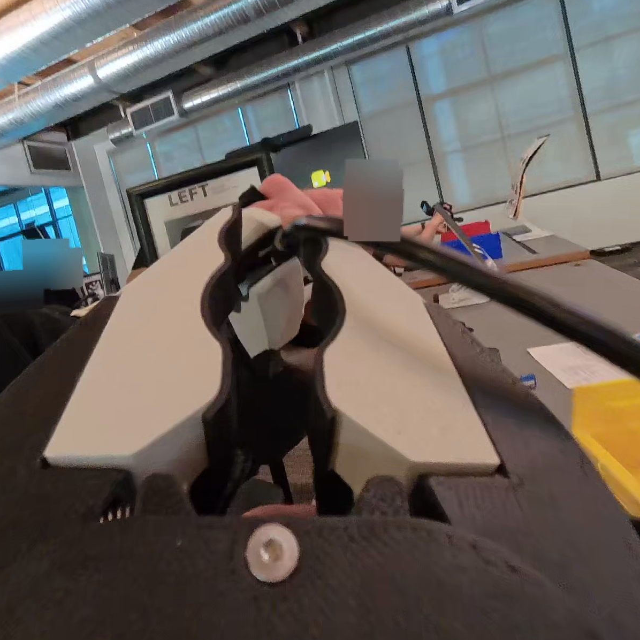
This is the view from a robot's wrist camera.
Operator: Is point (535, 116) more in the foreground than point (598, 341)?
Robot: no
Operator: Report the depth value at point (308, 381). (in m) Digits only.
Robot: 0.40
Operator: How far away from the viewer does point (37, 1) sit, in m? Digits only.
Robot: 2.52
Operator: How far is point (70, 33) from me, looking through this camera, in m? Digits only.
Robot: 2.68
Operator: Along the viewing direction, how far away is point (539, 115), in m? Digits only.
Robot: 4.65
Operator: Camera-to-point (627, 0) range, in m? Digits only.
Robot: 4.18
